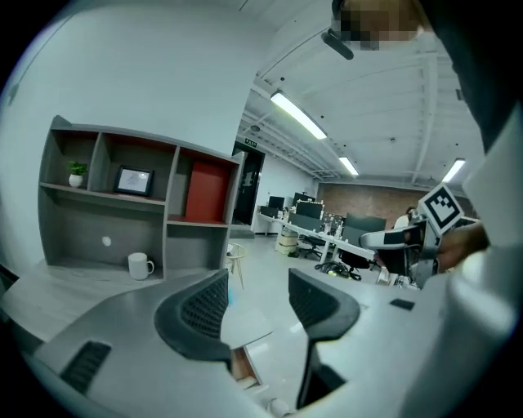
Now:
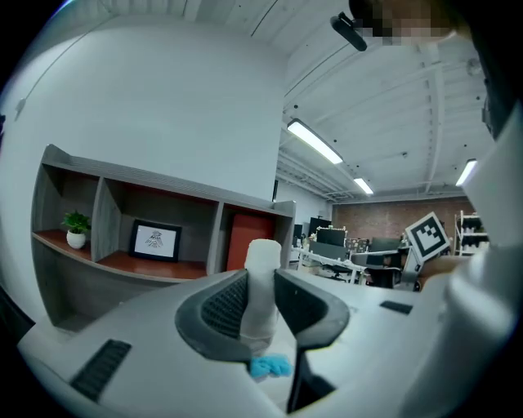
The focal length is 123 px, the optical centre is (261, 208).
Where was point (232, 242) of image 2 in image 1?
[191, 182]
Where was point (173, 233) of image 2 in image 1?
[147, 174]
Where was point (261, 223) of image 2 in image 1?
[218, 171]
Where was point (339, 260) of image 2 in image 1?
[314, 231]
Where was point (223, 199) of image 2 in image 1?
[182, 145]
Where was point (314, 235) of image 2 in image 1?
[294, 208]
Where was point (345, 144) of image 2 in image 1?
[331, 121]
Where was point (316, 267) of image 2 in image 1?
[295, 238]
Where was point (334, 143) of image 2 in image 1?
[321, 119]
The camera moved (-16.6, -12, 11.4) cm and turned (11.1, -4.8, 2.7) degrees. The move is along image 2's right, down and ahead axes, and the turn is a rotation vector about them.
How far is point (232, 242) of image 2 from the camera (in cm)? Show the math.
Same point in image 1: (191, 182)
Lens distortion: too large to triangulate
Depth ≈ 42.3 cm
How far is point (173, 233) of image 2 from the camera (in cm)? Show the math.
Same point in image 1: (147, 174)
Lens distortion: too large to triangulate
Depth ≈ 34.9 cm
